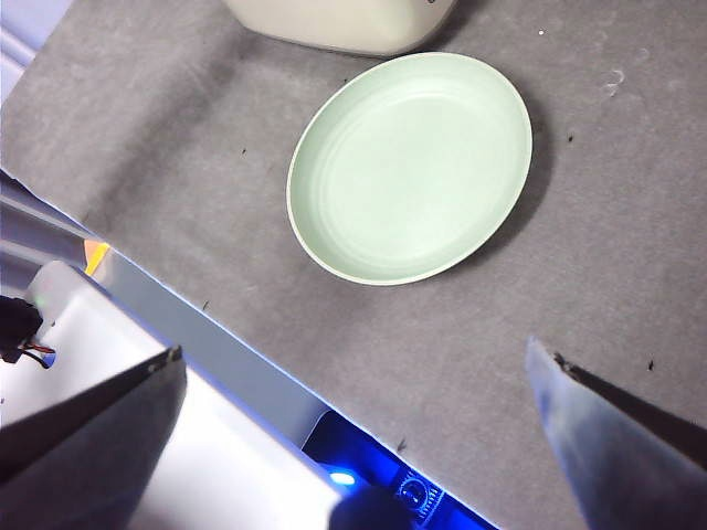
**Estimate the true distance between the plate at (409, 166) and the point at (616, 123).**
About 15 centimeters, straight-line.

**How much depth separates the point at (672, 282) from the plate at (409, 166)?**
Roughly 10 centimeters.

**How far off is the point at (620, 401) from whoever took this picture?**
The depth is 10 centimeters.

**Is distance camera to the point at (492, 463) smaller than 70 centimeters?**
Yes.

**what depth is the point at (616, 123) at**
Looks like 34 centimeters.

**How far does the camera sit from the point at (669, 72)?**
Somewhere near 34 centimeters.

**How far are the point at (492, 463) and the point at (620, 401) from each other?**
Straight line: 23 centimeters.

